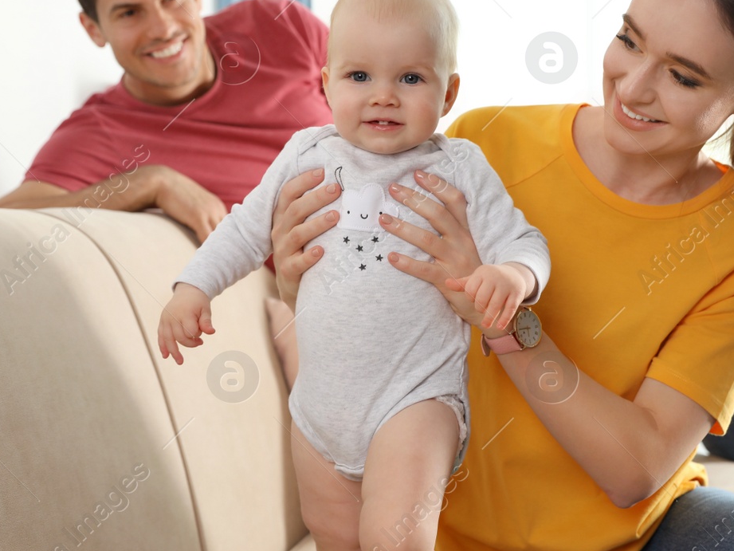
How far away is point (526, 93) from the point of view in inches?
135

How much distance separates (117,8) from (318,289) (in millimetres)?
1115

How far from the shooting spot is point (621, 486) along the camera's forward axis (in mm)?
1207

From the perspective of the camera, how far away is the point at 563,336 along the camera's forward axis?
130cm

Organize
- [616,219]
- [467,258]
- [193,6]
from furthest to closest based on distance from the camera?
[193,6] → [616,219] → [467,258]

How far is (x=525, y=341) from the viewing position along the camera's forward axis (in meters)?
1.17

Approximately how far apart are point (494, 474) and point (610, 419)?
20cm

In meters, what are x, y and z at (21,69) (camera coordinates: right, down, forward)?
(-0.76, -0.45, 2.02)

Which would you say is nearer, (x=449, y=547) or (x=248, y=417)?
(x=449, y=547)

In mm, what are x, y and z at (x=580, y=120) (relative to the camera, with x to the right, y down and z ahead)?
(326, -236, 1383)

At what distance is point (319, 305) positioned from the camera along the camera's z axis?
110cm

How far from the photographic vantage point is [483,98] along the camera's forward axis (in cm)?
349

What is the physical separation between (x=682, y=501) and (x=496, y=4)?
2452 millimetres

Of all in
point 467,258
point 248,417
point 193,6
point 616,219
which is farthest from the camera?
point 193,6

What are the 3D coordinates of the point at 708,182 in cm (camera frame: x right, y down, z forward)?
(50, -14, 133)

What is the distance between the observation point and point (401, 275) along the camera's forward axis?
1.07 meters

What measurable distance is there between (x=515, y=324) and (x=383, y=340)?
0.62 feet

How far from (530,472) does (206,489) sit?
1.70 feet

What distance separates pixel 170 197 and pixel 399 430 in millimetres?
911

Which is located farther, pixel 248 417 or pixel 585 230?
pixel 248 417

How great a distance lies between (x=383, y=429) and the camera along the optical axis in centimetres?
105

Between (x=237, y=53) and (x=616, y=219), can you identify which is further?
(x=237, y=53)

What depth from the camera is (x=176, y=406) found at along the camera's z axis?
4.89 ft
